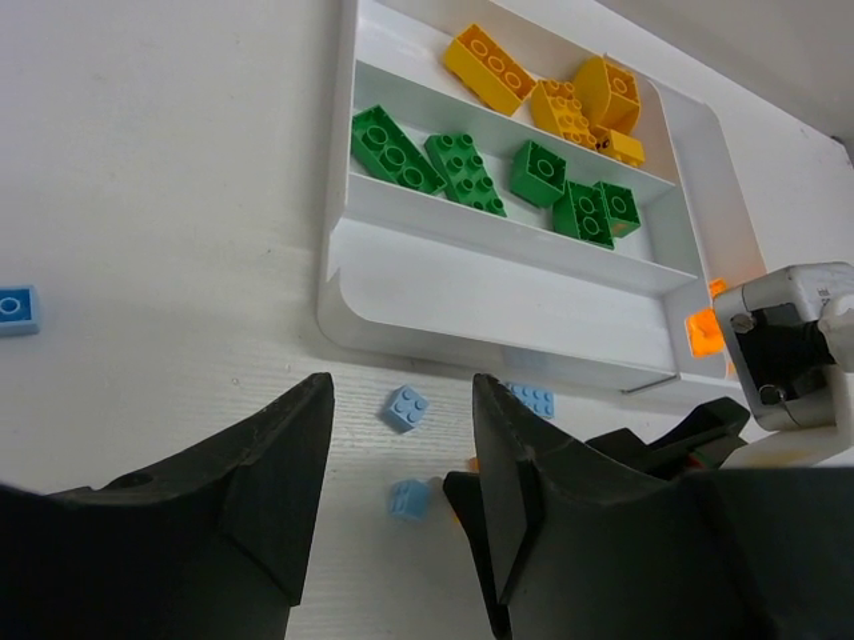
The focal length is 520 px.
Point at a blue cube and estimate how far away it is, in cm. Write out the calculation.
Location: (410, 494)
Edges: (404, 519), (414, 480)
Size in pixels = sqrt((414 - 404)^2 + (519 - 480)^2) = 40 px
True size: about 1.7 cm
Distance from the camera = focal length * true size / size in pixels = 520 * 1.7 / 40 = 22.1 cm
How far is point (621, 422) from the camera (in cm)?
32.9
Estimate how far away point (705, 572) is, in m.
0.035
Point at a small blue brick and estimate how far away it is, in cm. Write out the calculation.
Location: (19, 300)
Edges: (20, 287), (20, 335)
Size in pixels = 335 - 287 = 48 px
True size: about 1.8 cm
Distance from the camera = focal length * true size / size in pixels = 520 * 1.8 / 48 = 19.5 cm
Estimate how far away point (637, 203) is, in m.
0.409
